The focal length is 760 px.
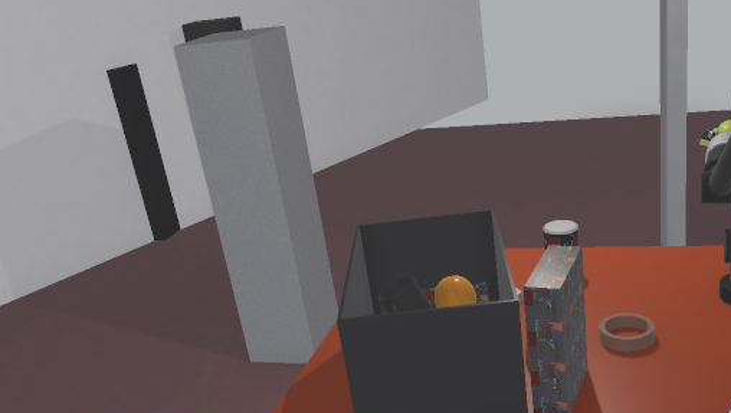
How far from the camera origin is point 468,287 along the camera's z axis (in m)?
1.286

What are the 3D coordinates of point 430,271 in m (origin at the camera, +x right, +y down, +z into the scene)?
(0.127, 0.126, 1.450)

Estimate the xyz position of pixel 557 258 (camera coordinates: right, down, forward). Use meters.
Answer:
(0.296, 0.080, 1.147)

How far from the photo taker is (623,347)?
1.272 meters

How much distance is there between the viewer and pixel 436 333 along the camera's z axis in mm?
1073

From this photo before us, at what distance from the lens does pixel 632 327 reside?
1344 millimetres

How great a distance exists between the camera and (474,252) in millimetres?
1431

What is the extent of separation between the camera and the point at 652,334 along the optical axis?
1.278m

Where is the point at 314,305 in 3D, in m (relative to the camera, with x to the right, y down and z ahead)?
(-0.192, 0.379, 2.871)

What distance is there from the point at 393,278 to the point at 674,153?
1.499 metres

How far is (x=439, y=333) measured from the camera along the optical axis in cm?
107.3

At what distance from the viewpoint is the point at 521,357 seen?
1078 millimetres

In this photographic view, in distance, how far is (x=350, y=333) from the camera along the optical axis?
1.082 meters
